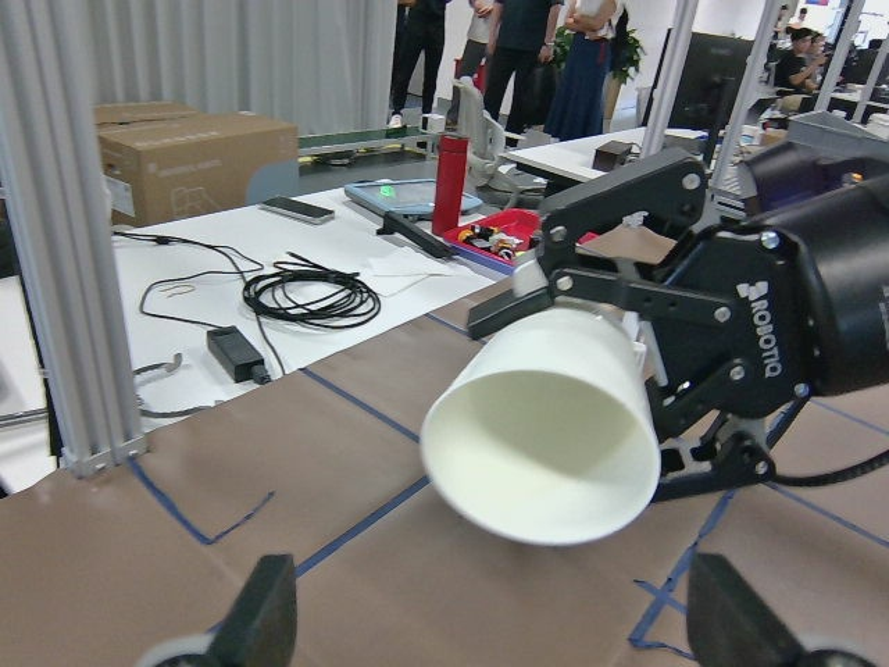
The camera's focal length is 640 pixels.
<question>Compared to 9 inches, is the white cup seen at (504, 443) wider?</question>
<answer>No</answer>
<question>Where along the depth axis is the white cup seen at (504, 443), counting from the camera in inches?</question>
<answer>10.9 inches</answer>
